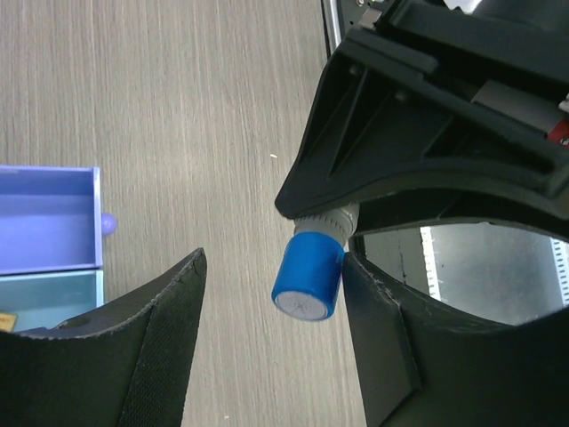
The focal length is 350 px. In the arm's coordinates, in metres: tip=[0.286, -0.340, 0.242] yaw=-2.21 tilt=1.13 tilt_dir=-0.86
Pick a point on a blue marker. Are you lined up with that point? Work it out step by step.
Blue marker: at (307, 285)
Going straight down, the gripper lands at: (277, 258)
Gap right in the image ~ 0.006 m
Gap up in the image ~ -0.012 m
Image right, in the arm's axes = (cos(yaw), sin(yaw)) = (cos(-2.21), sin(-2.21)) = (-0.597, -0.803)
Image up, in the arm's axes = (-sin(yaw), cos(yaw)) = (0.803, -0.597)
Move = gap right * image right + gap up * image up = 0.006 * (-0.597, -0.803) + (-0.012) * (0.803, -0.597) = (-0.013, 0.002) m
New position = tip + move = (0.286, -0.340) + (-0.013, 0.002) = (0.273, -0.338) m
Distance to move = sqrt((-0.013)**2 + 0.002**2) = 0.013 m
Lined up (within 0.02 m)? 0.013 < 0.02, so yes
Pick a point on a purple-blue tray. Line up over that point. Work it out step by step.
Purple-blue tray: at (50, 205)
Going straight down, the gripper lands at: (277, 258)
Gap right in the image ~ -0.120 m
Gap up in the image ~ 0.059 m
Image right, in the arm's axes = (cos(yaw), sin(yaw)) = (cos(-2.21), sin(-2.21)) = (-0.597, -0.803)
Image up, in the arm's axes = (-sin(yaw), cos(yaw)) = (0.803, -0.597)
Move = gap right * image right + gap up * image up = -0.120 * (-0.597, -0.803) + 0.059 * (0.803, -0.597) = (0.119, 0.061) m
New position = tip + move = (0.286, -0.340) + (0.119, 0.061) = (0.405, -0.279) m
Distance to move = sqrt(0.119**2 + 0.061**2) = 0.134 m
Lined up before the move (within 0.02 m)? 0.134 >= 0.02, so no
